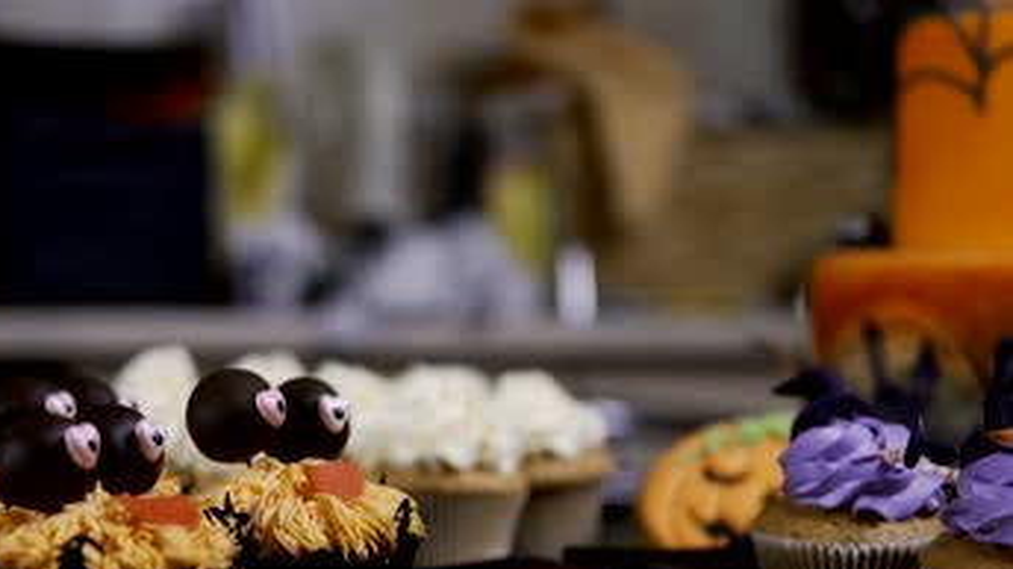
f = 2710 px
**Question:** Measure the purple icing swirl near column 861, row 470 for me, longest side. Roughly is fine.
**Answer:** 0.06 m

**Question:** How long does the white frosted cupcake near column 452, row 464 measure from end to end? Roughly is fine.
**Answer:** 0.08 m

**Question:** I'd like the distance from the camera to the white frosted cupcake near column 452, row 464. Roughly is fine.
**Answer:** 1.04 m

